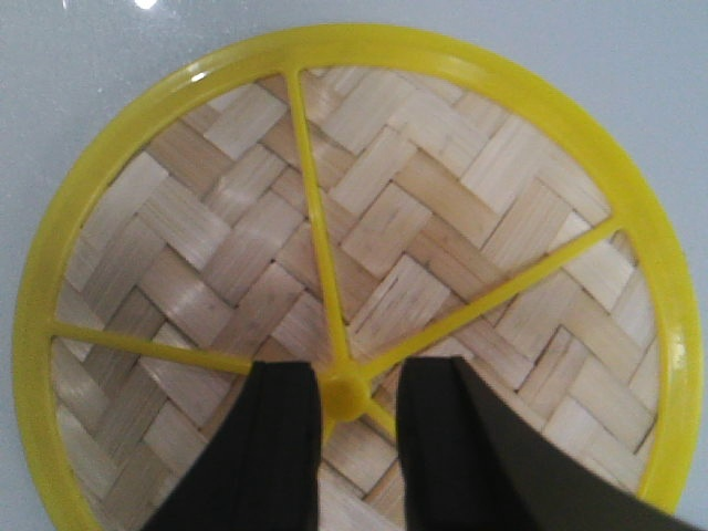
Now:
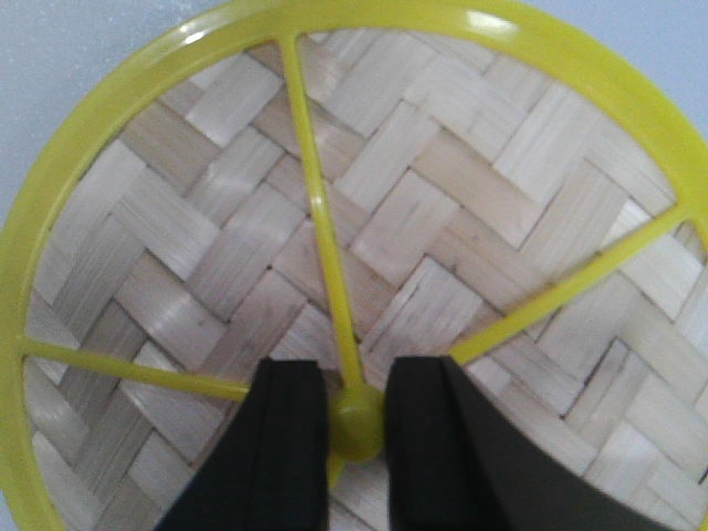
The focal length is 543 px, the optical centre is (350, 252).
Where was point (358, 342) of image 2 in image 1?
[346, 324]
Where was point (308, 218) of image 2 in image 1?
[306, 220]
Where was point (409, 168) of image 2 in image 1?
[391, 181]
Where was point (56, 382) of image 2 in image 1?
[82, 359]
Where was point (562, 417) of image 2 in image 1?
[516, 391]
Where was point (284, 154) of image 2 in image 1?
[287, 167]
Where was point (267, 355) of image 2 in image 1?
[269, 334]
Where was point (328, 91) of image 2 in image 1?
[325, 116]
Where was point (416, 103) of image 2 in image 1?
[398, 128]
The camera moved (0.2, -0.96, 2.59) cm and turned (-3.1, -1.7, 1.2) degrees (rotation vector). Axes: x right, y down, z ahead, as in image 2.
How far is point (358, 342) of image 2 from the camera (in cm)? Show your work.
Same point in image 1: (346, 324)
Lens distortion: small
Corrected for the turn = (346, 324) rotated by (3.1, 1.7, -1.2) degrees = (363, 294)
Disparity in y = 294 - 342 = -48 px
Pixels from centre = 294 - 252 = 42 px
Depth = (focal length * move down - pixels from centre * move ahead) / disparity = (543 * (-0.96) - 42 * 2.59) / (-48) = (-521.28 - 108.78) / (-48) = -630.06 / (-48) = 13.1 cm
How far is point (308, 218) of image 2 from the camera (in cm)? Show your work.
Same point in image 1: (306, 220)
Lens distortion: small
Corrected for the turn = (306, 220) rotated by (3.1, 1.7, -1.2) degrees = (321, 191)
Disparity in y = 191 - 218 = -27 px
Pixels from centre = 191 - 252 = -61 px
Depth = (focal length * move down - pixels from centre * move ahead) / disparity = (543 * (-0.96) - (-61) * 2.59) / (-27) = (-521.28 - (-157.99)) / (-27) = -363.29 / (-27) = 13.5 cm
